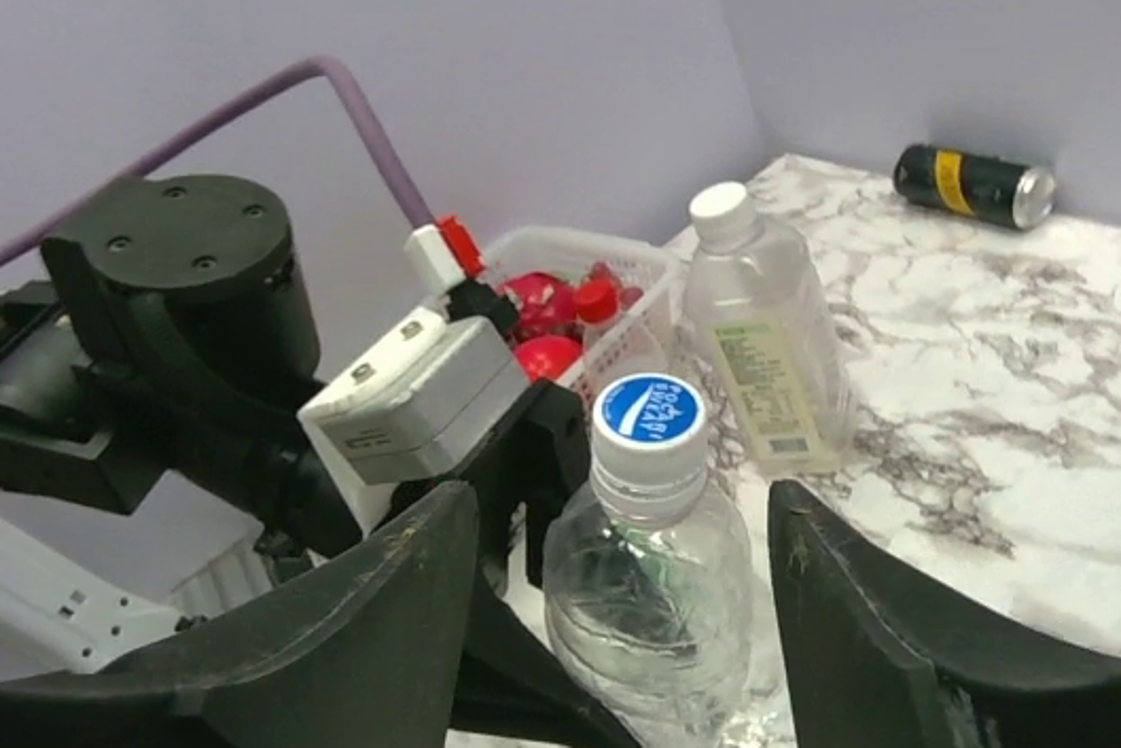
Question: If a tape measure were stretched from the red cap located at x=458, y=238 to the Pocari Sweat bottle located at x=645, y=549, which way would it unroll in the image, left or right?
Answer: right

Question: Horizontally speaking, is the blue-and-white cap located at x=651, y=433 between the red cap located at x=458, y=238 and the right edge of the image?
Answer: yes

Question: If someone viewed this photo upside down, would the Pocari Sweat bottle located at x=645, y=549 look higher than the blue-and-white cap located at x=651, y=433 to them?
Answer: yes

